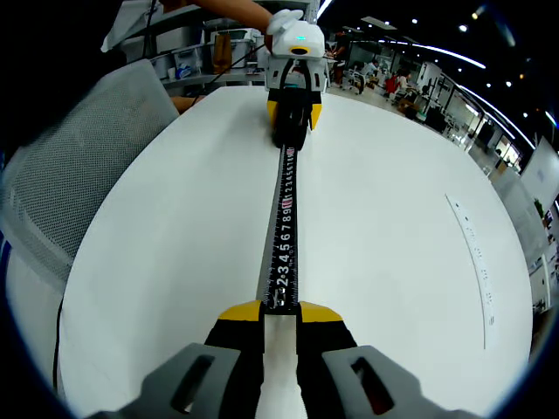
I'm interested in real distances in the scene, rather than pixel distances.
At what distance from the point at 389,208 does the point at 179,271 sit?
25.0 centimetres

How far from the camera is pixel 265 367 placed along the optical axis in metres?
0.102

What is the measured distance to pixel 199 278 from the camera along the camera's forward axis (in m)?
0.140

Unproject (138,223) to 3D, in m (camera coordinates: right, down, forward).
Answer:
(-0.166, 0.008, 0.161)

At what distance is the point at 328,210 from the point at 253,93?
44.9 centimetres

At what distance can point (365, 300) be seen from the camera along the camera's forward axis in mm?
142

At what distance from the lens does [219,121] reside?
12.37 inches

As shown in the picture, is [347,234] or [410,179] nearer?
[347,234]

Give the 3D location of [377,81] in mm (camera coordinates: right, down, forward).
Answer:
(2449, -3564, 3423)

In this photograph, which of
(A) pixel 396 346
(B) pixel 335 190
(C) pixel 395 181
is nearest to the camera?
(A) pixel 396 346

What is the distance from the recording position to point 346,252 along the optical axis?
6.72 inches

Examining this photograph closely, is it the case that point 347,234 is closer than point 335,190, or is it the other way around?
point 347,234

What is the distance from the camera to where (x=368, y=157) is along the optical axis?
0.930 ft

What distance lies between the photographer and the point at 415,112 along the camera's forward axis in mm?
2975

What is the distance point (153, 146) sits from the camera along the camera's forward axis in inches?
10.08

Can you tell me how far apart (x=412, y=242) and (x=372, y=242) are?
0.064 meters

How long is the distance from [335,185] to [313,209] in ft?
0.183
